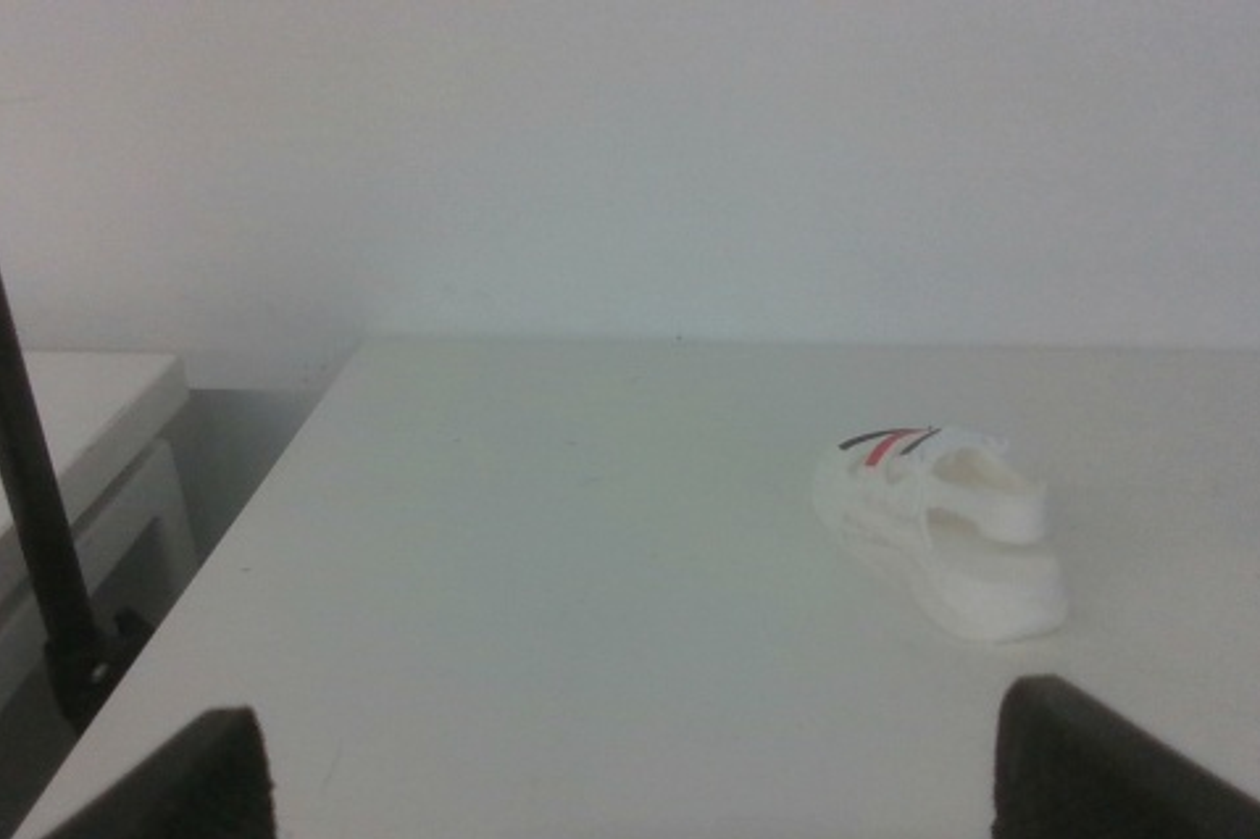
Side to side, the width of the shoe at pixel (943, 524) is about 0.057 meters.
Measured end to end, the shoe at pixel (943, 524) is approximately 0.102 meters.
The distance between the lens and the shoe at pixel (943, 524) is 0.420 meters.
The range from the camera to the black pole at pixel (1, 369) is 0.427 meters.
